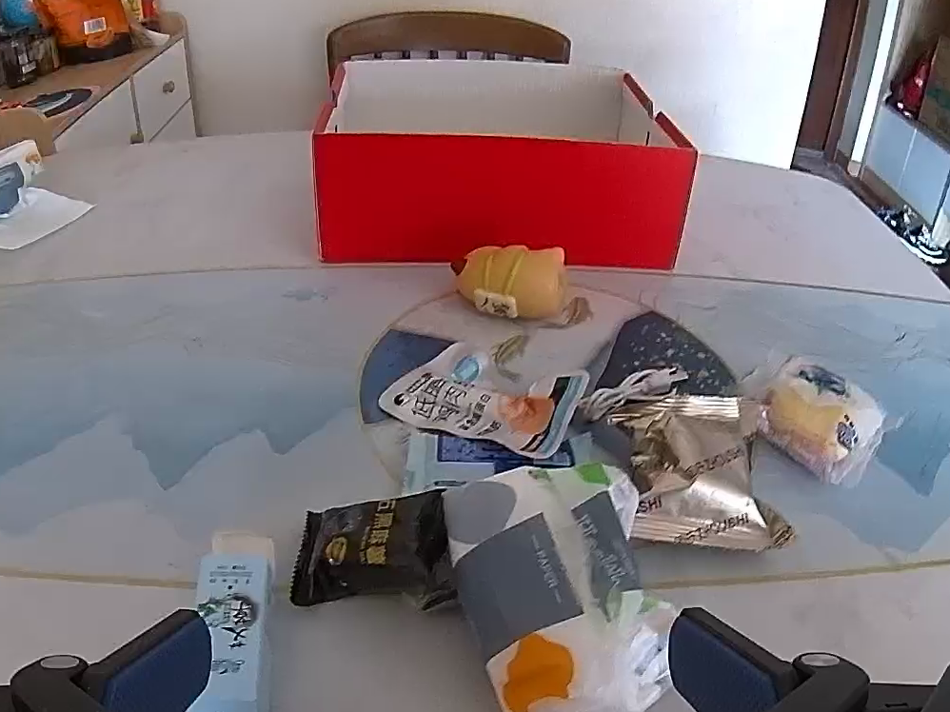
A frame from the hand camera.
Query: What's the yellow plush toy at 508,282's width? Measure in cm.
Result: 4.9 cm, roughly.
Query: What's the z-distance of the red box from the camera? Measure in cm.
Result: The camera is 47.2 cm from the red box.
